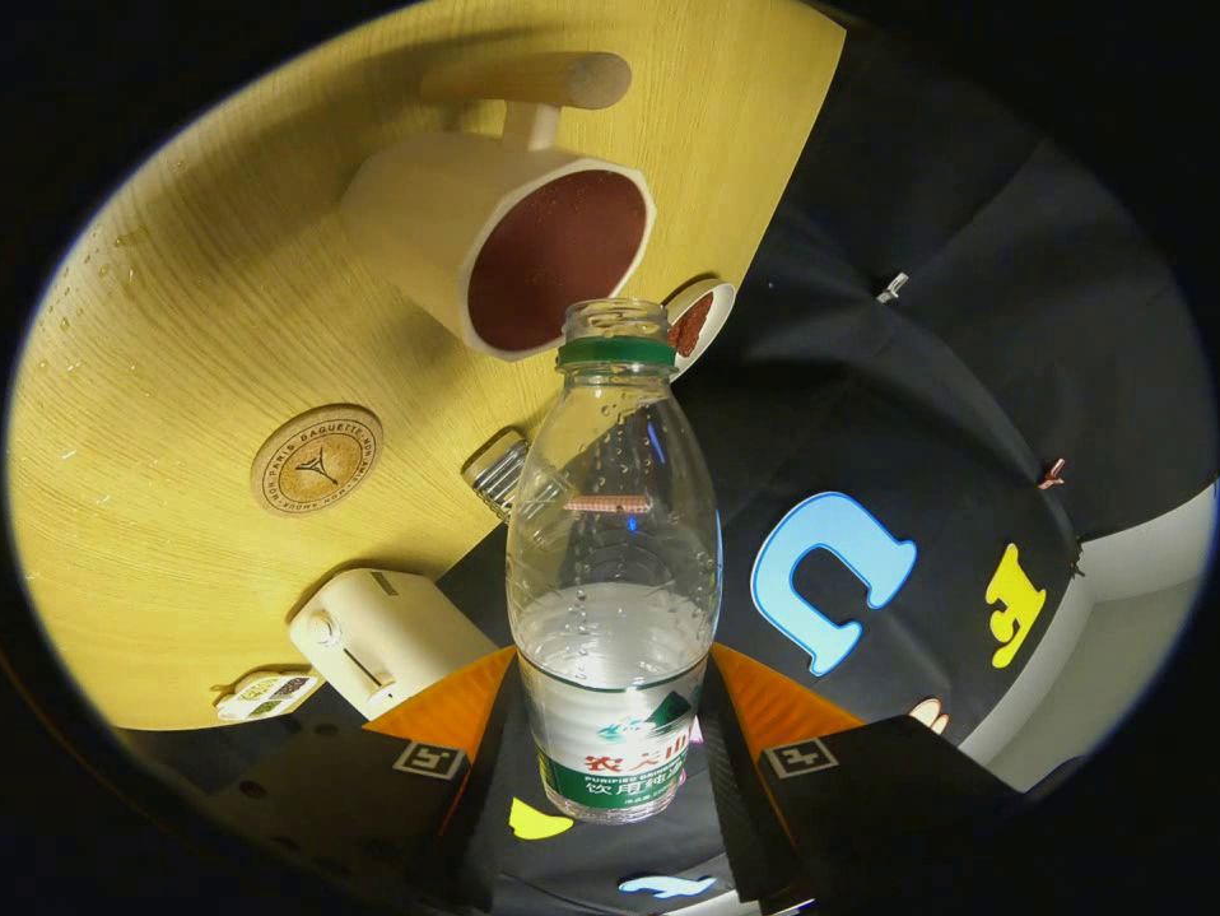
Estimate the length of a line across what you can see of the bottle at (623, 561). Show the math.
True span ≈ 5.6 cm
Opposite edges: (506, 561), (720, 561)
Apparent span = 720 - 506 = 214 px
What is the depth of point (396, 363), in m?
0.244
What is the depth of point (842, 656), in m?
0.607
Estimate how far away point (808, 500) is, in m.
0.688
